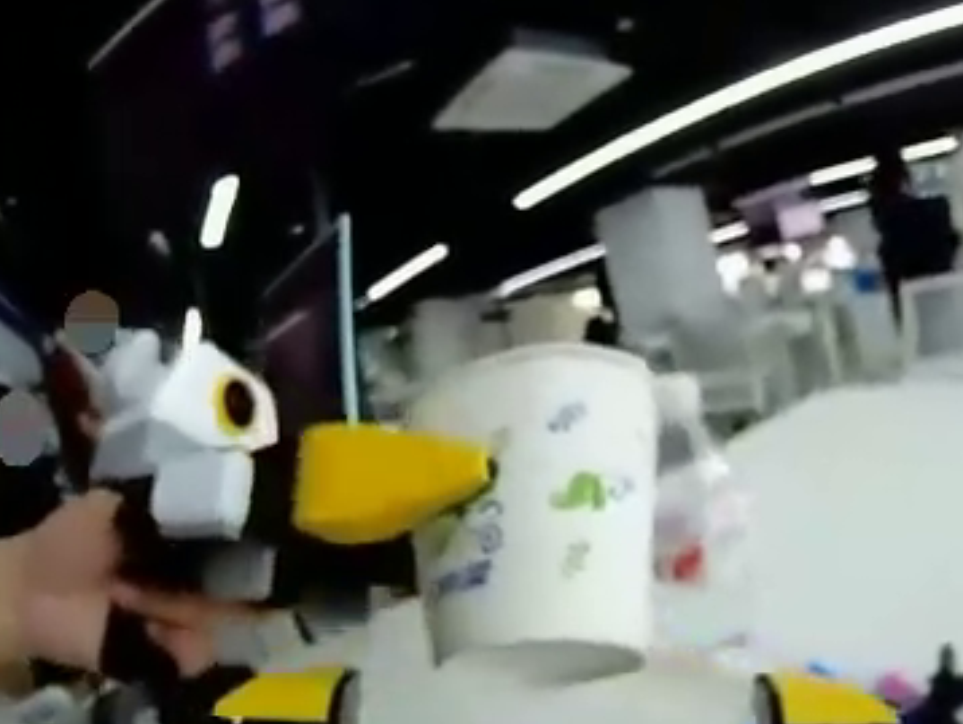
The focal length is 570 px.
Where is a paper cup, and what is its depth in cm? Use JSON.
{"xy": [533, 574], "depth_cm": 11.8}
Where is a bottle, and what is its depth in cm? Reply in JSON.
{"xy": [700, 501], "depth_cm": 29.6}
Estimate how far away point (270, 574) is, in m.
0.195
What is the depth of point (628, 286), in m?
5.419
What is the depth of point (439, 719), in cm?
33.2
